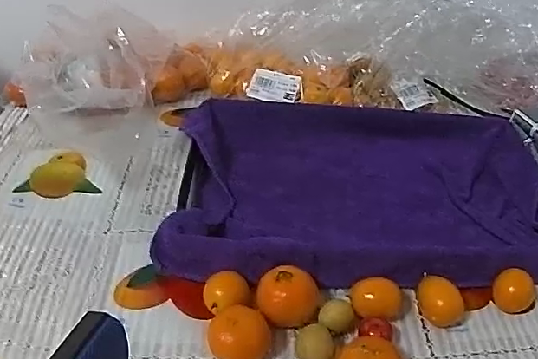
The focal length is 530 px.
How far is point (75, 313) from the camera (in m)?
0.33
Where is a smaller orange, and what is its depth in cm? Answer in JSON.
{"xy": [375, 296], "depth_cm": 36.2}
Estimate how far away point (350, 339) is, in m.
0.35
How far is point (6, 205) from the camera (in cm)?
40.6
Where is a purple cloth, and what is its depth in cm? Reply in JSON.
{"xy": [346, 194], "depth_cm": 48.2}
